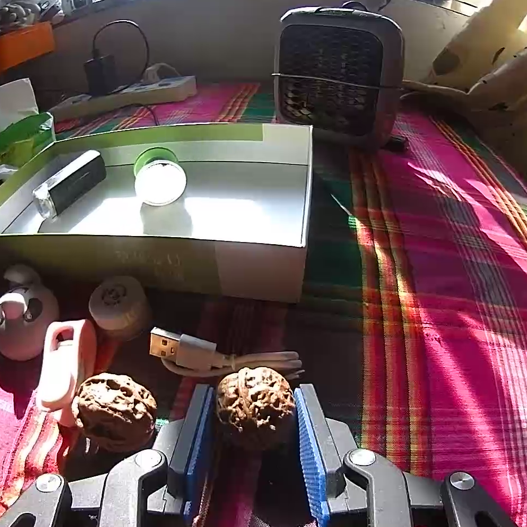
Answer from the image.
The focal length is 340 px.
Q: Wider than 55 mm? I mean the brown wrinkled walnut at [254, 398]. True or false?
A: False
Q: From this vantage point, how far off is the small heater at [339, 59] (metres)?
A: 0.212 m
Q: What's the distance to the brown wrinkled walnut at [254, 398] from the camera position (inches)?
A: 4.2 in
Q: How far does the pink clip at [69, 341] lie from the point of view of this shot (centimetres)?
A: 13.1 cm
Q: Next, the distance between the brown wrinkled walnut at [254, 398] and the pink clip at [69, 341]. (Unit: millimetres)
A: 85 mm
